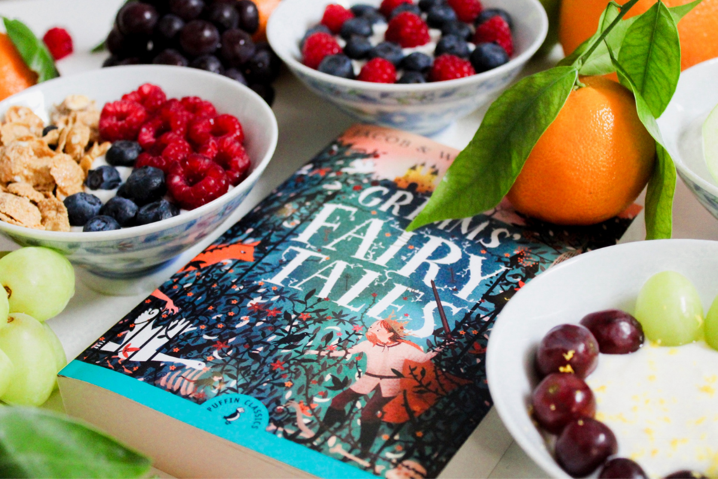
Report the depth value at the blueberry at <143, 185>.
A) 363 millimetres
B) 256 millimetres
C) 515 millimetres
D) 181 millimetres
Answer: A
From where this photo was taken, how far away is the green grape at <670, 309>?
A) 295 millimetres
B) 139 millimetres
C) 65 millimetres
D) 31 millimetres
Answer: A
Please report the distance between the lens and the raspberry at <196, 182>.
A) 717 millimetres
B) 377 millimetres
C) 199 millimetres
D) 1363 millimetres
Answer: B
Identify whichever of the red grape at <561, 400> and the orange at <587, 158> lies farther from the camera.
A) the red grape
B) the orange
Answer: B
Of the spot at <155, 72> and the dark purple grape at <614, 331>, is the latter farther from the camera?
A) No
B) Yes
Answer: A
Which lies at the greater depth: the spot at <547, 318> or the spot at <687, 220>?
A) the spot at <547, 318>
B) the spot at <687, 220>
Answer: B
